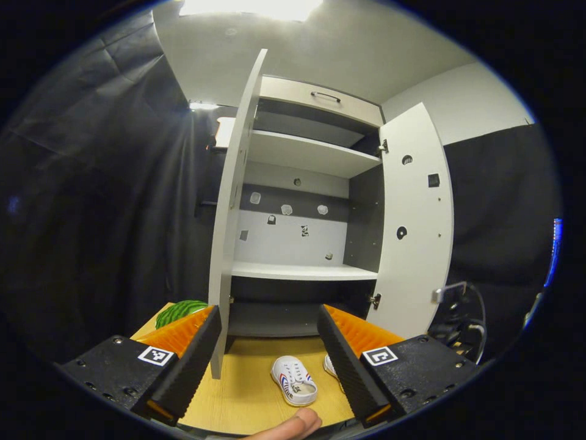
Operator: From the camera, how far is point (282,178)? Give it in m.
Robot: Looks like 0.764 m.
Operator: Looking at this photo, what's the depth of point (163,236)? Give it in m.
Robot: It's roughly 0.874 m from the lens.
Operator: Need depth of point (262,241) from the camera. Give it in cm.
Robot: About 75.6 cm.
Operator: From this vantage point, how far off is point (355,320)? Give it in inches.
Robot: Estimated at 4.6 in.
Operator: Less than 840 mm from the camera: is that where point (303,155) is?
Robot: yes
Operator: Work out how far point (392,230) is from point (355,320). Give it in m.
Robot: I'd say 0.501 m.
